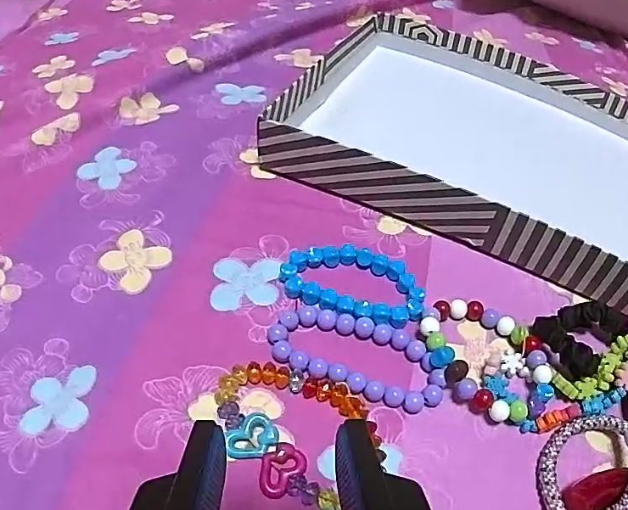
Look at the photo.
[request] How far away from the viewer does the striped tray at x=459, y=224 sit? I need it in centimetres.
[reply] 28.6 cm
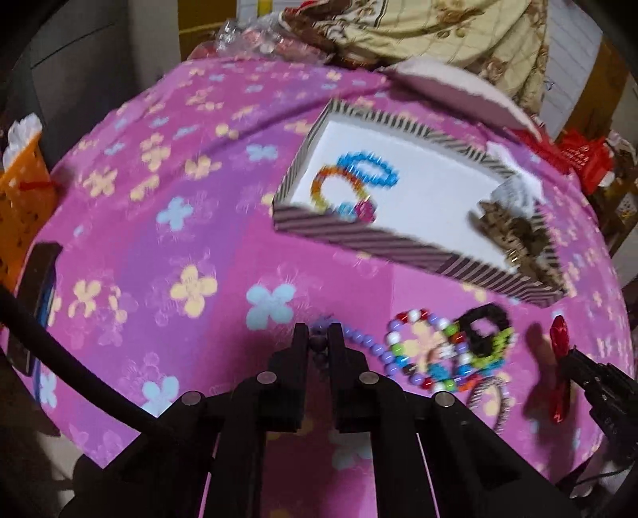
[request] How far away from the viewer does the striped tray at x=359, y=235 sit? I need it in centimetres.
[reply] 18.7 cm
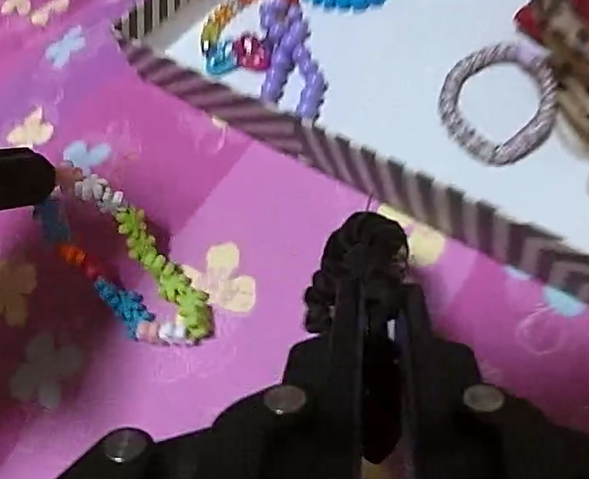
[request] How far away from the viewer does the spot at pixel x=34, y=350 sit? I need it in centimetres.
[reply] 21.8 cm
